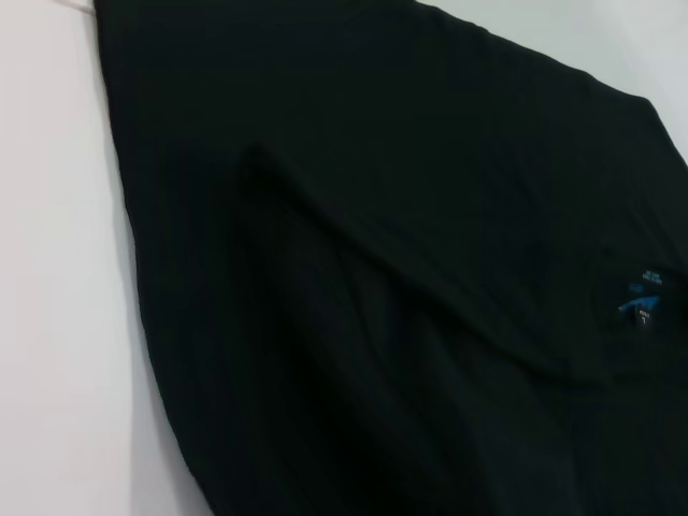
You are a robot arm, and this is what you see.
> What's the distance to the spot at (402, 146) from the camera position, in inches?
~14.1 in
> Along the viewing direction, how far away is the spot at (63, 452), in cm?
~17.6 cm
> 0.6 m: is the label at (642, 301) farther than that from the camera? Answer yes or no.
No
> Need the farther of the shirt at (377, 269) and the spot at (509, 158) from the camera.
The spot at (509, 158)
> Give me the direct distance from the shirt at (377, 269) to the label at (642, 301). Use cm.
~19.9 cm
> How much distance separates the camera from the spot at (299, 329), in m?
~0.239 m
